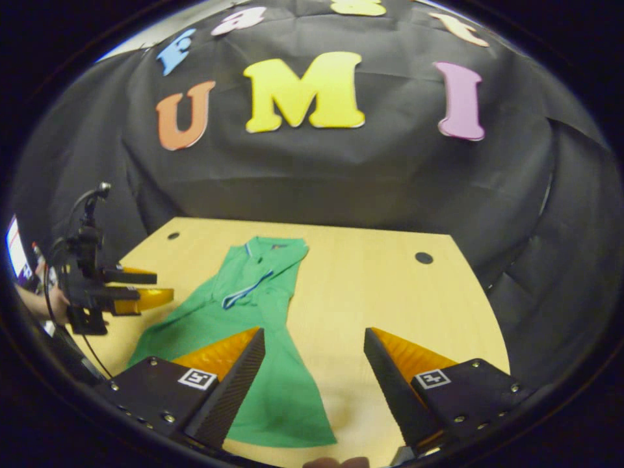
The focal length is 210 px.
So how far away from us is the shirt at (248, 305) in this picture?

Approx. 375 mm

So how far away from us is the surface at (441, 314) in this picture?

Approx. 329 mm

So how far away from us is the surface at (360, 248) in this picture?

Approx. 558 mm

So how far away from us is the surface at (421, 264) in this picture?

Approx. 477 mm

So how far away from us is the surface at (308, 117) in this picture?

Approx. 502 mm

So how far away from us is the surface at (264, 266) in this picture?

Approx. 485 mm

how far away is the surface at (156, 174) from the camera in this shot

Approx. 678 mm

